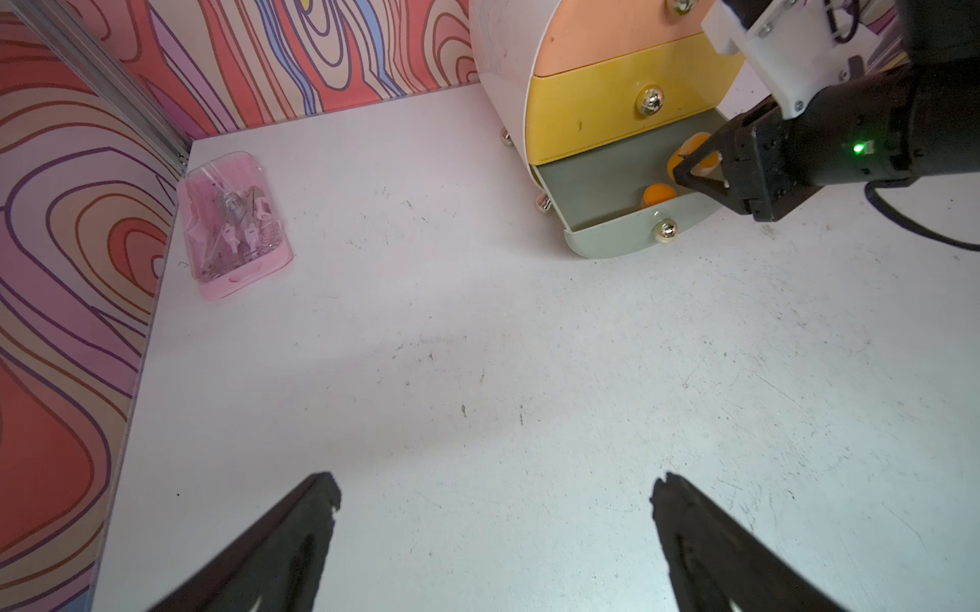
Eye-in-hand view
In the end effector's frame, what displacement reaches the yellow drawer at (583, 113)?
0.080 m to the right, 0.089 m up, 0.275 m forward

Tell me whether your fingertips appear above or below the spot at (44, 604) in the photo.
above

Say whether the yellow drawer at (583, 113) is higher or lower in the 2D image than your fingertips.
higher

